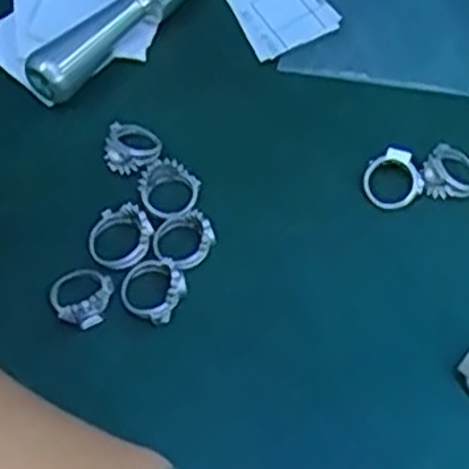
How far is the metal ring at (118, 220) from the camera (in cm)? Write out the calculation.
Edge pixels: (123, 204), (123, 270)
Real size ≈ 2.4 cm
Size in the image = 270 - 204 = 66 px
Focal length ≈ 840 px
Depth = focal length × real size / size in the image = 840 × 2.4 / 66 = 30.5 cm
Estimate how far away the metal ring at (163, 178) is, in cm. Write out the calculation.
Edge pixels: (137, 188), (200, 188)
Real size ≈ 2.3 cm
Size in the image = 200 - 137 = 63 px
Depth = focal length × real size / size in the image = 840 × 2.3 / 63 = 30.7 cm
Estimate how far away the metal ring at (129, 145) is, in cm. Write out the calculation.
Edge pixels: (103, 148), (162, 148)
Real size ≈ 2.3 cm
Size in the image = 162 - 103 = 59 px
Depth = focal length × real size / size in the image = 840 × 2.3 / 59 = 32.7 cm
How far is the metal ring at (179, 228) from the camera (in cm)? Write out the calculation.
Edge pixels: (152, 240), (216, 240)
Real size ≈ 2.3 cm
Size in the image = 216 - 152 = 64 px
Depth = focal length × real size / size in the image = 840 × 2.3 / 64 = 30.2 cm
